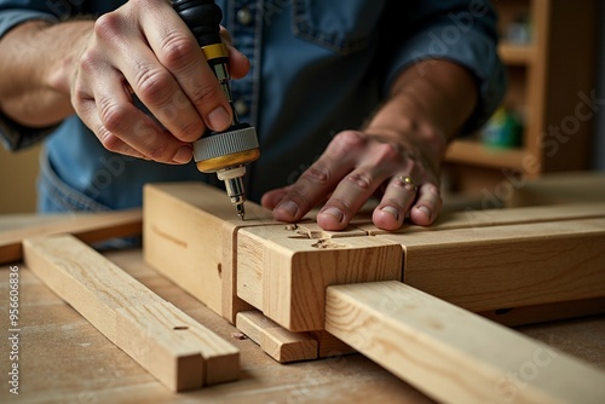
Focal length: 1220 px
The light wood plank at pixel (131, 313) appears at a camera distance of 1.17 meters.
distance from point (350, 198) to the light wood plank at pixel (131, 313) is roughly 0.27 meters
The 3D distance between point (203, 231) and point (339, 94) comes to 0.43 meters.
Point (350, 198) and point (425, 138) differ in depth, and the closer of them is point (350, 198).
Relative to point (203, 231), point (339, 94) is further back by 0.36 meters.
